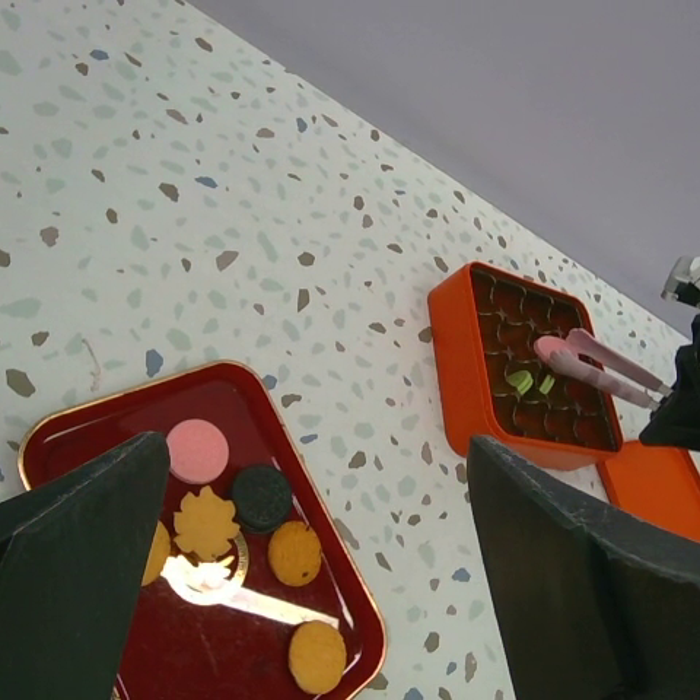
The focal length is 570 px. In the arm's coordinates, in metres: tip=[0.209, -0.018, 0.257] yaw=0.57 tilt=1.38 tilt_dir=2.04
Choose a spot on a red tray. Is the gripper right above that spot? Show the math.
Red tray: pixel (187, 649)
Spot straight below the gripper: (121, 573)
Offset right in the picture ≈ 0.046 m
Offset up in the picture ≈ -0.040 m
Picture right, in the arm's axes = (cos(yaw), sin(yaw)) = (cos(0.57), sin(0.57)) = (0.842, 0.540)
Picture up, in the arm's axes = (-sin(yaw), cos(yaw)) = (-0.540, 0.842)
Move = offset right × picture right + offset up × picture up = 0.046 × (0.842, 0.540) + (-0.040) × (-0.540, 0.842) = (0.060, -0.009) m
Target = tip + move = (0.209, -0.018) + (0.060, -0.009) = (0.269, -0.027) m
Length of the move = √(0.060² + (-0.009)²) = 0.061 m
Lined up (within 0.02 m)? 0.061 ≥ 0.02, so no
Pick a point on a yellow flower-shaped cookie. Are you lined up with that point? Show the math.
Yellow flower-shaped cookie: pixel (207, 528)
Spot straight below the gripper: (121, 573)
Offset right in the picture ≈ 0.044 m
Offset up in the picture ≈ 0.029 m
Picture right, in the arm's axes = (cos(yaw), sin(yaw)) = (cos(0.57), sin(0.57)) = (0.842, 0.540)
Picture up, in the arm's axes = (-sin(yaw), cos(yaw)) = (-0.540, 0.842)
Move = offset right × picture right + offset up × picture up = 0.044 × (0.842, 0.540) + 0.029 × (-0.540, 0.842) = (0.021, 0.048) m
Target = tip + move = (0.209, -0.018) + (0.021, 0.048) = (0.230, 0.030) m
Length of the move = √(0.021² + 0.048²) = 0.052 m
Lined up (within 0.02 m)? 0.052 ≥ 0.02, so no
